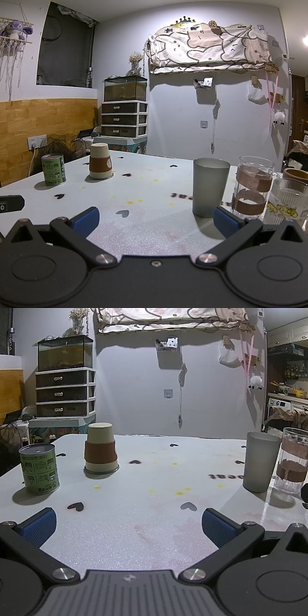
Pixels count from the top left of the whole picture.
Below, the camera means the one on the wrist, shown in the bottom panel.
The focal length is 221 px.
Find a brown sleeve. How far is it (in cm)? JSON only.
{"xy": [100, 448], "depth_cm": 48.1}
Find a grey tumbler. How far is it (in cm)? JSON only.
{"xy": [259, 462], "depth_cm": 36.9}
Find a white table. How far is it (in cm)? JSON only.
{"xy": [144, 508], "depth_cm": 35.6}
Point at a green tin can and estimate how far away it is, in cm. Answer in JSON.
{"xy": [39, 469], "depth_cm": 37.9}
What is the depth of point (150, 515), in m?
0.337
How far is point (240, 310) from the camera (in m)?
0.989
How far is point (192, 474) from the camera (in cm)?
48.1
